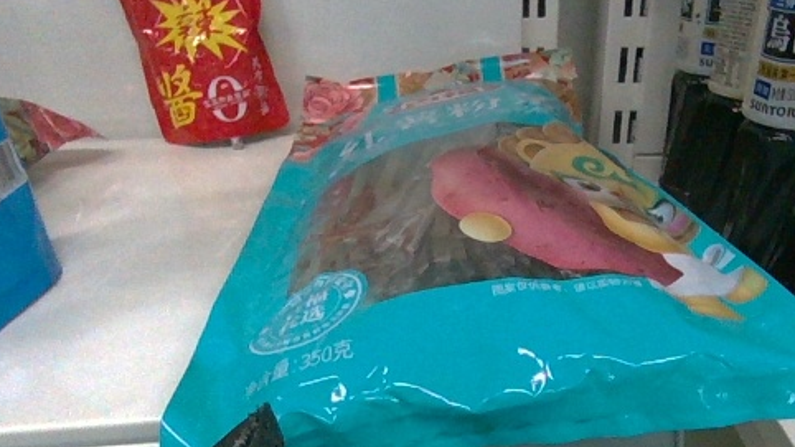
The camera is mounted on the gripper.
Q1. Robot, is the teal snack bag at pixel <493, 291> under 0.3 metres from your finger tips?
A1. yes

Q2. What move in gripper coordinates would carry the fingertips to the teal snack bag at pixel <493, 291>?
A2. 0.007 metres to the left, then 0.039 metres down, then 0.110 metres forward

